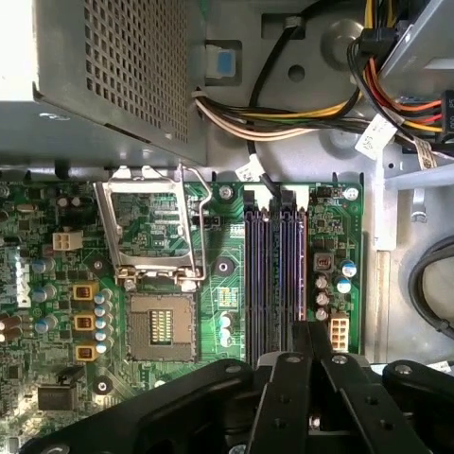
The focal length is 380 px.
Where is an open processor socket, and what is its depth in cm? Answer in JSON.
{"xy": [160, 326], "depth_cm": 22.3}
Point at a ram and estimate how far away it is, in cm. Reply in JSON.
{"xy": [288, 274], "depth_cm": 21.3}
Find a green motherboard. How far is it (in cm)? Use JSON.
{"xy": [35, 284], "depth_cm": 22.1}
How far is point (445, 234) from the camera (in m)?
0.230
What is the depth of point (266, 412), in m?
0.084
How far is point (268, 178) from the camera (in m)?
0.211
